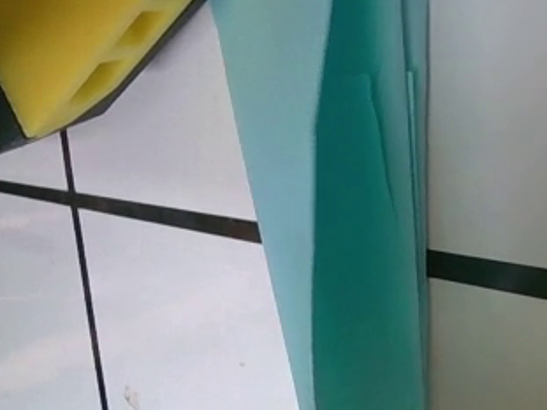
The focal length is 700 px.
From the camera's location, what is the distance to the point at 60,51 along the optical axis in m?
0.10

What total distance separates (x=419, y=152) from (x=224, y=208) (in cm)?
4.8

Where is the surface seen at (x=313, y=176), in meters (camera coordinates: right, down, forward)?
(0.006, -0.004, 0.105)

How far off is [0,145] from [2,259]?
12.6 cm

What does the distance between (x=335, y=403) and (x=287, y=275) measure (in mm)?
22

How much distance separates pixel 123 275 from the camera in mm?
166

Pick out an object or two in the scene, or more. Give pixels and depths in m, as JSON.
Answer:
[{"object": "paper", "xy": [363, 247], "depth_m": 0.100}]

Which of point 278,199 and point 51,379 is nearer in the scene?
point 278,199

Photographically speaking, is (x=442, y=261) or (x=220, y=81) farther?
(x=220, y=81)

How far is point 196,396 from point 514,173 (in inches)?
3.70

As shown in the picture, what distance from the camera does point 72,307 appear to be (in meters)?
0.19

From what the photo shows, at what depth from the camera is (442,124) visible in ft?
0.30

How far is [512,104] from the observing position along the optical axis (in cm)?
8.3

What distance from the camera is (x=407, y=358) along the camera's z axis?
0.10 meters

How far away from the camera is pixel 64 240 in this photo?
0.19 metres

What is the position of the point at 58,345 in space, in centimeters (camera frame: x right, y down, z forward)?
(-6.3, 4.2, 20.6)

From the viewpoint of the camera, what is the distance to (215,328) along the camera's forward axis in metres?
0.14

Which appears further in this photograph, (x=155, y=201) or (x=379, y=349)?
(x=155, y=201)
